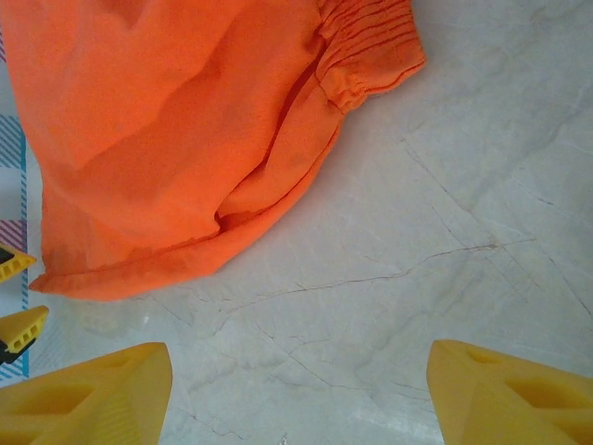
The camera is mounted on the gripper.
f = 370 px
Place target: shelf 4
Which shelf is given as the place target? Shelf 4
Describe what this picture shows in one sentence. A bright orange piece of clothing with a gathered elastic edge lies on a pale, marble-look surface, with yellow gripper fingers at the bottom corners and a patterned cloth at the left edge.
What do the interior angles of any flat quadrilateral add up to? They add up to 360 degrees.
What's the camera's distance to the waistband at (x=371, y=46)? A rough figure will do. Approx. 137 mm
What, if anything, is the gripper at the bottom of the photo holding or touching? The gripper's fingers are open and don't appear to be holding anything.
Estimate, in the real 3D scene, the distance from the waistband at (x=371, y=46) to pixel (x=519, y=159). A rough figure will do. Approx. 68 mm
